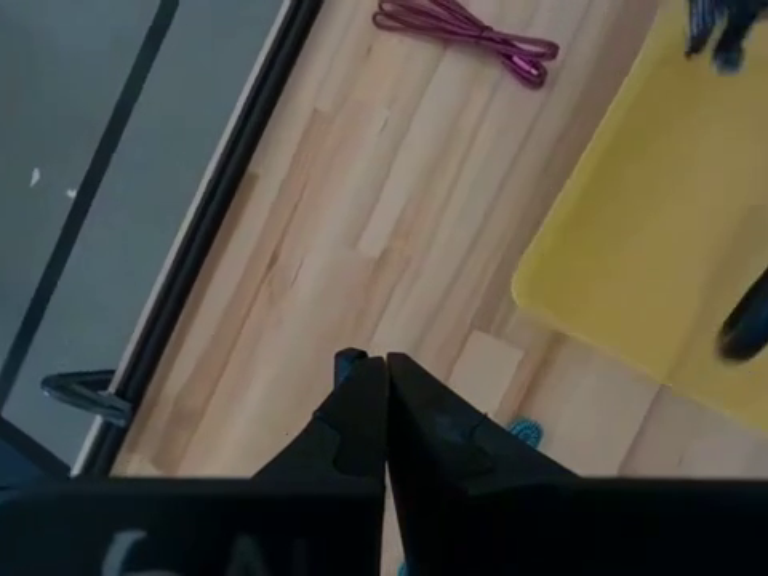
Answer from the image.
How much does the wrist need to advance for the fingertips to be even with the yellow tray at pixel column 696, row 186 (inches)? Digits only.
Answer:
11.1
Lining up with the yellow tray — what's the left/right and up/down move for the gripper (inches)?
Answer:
9.7 to the right / 0.0 up
